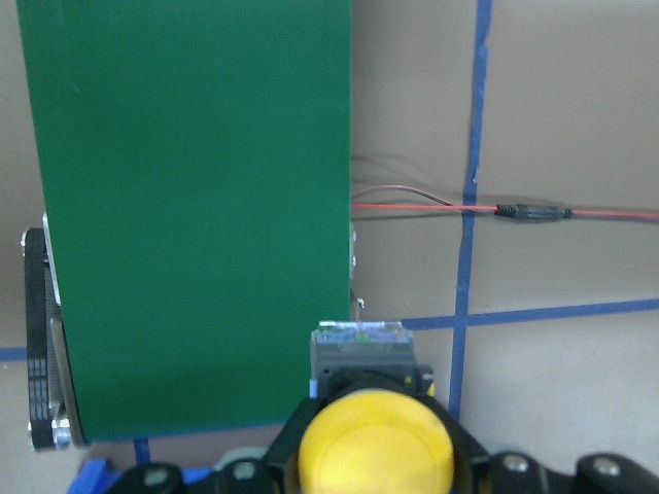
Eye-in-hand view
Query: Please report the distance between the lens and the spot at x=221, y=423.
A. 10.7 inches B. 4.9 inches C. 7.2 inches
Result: A
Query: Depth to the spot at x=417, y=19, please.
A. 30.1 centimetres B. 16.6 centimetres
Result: A
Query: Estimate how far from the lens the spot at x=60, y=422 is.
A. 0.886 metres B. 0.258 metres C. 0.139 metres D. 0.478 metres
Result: B
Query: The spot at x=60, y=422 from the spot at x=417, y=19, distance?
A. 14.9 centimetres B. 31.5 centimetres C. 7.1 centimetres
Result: B
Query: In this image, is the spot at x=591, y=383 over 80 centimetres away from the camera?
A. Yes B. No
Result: B
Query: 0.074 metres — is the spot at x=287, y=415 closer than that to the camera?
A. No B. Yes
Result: A
